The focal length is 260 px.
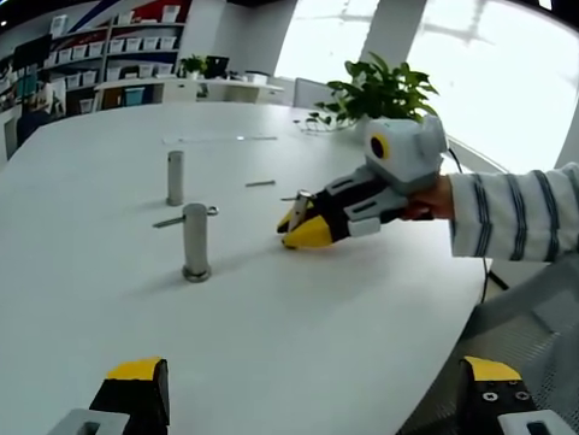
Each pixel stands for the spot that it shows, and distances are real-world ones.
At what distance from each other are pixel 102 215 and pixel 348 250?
30.4cm

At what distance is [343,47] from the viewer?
9.333 ft

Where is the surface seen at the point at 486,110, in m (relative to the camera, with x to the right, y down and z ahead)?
(1.745, -1.061, 1.647)

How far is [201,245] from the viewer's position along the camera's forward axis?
0.632ft

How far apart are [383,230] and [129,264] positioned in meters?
0.33

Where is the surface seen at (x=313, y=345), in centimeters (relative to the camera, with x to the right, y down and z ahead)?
(1.8, 9.7, 17.5)

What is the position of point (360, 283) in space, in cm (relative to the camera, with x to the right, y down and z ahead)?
(7.3, 6.7, 24.7)

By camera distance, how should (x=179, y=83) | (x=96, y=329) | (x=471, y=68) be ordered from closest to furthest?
(x=96, y=329) < (x=471, y=68) < (x=179, y=83)

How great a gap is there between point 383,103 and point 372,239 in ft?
2.18

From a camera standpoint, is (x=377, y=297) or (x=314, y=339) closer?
(x=314, y=339)

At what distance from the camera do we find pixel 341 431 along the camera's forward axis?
0.12 meters

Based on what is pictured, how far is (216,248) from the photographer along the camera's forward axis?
0.25 meters

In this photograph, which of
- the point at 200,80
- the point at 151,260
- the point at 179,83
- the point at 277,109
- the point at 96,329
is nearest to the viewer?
the point at 96,329

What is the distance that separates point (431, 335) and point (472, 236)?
0.408 feet

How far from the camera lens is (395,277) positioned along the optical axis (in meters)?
0.27

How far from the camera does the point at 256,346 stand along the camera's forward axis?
165 millimetres

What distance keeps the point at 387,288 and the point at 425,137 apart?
159mm

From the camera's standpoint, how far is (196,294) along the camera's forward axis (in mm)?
193

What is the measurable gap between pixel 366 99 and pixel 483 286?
72.7 cm

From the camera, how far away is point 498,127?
5.230ft

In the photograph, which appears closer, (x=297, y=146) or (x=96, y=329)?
(x=96, y=329)

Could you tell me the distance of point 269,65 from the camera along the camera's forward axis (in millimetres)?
4103
